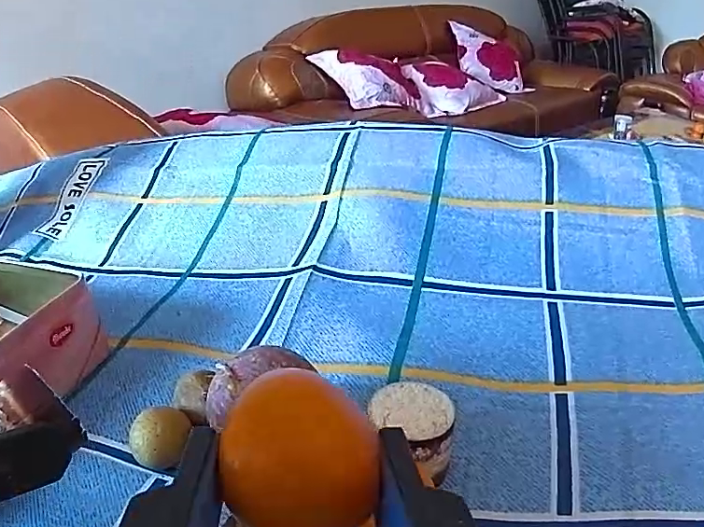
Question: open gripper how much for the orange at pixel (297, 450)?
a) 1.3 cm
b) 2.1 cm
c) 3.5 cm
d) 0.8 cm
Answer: c

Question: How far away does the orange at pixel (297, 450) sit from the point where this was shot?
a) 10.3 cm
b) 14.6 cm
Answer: a

